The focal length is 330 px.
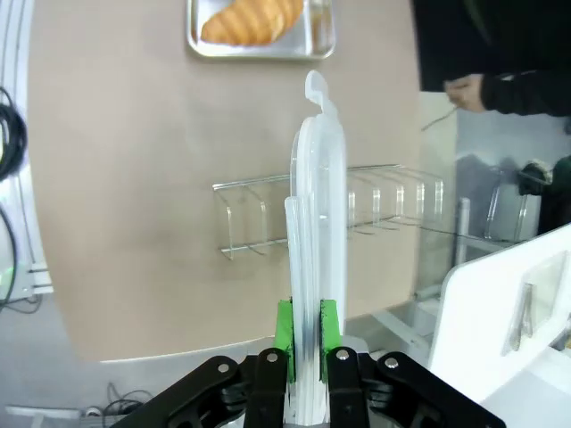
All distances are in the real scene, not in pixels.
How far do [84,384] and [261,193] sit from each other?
46.55 inches

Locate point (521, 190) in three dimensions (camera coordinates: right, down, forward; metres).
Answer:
(1.579, -0.224, 1.710)

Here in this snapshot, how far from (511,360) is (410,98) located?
767 millimetres

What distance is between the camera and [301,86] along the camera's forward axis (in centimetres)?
40.6

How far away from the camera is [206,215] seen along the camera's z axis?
0.414 m

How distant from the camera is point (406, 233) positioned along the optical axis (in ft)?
1.598

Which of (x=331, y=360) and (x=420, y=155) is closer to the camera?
(x=331, y=360)

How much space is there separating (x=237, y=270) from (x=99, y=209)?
0.204 meters

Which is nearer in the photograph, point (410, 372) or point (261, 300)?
point (410, 372)

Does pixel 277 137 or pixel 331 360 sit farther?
pixel 277 137

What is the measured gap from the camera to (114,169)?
376 mm

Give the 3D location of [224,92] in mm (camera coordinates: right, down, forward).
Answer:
(-71, -168, 387)

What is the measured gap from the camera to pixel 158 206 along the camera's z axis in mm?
398

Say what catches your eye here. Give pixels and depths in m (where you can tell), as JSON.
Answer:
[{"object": "clear plastic lid", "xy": [316, 223]}, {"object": "croissant", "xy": [252, 19], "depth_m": 0.318}, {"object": "container", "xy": [260, 50], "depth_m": 0.369}]

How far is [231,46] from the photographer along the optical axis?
0.346 m

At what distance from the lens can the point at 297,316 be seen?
130 mm

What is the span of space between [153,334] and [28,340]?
3.155ft

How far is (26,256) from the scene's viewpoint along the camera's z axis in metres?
0.439
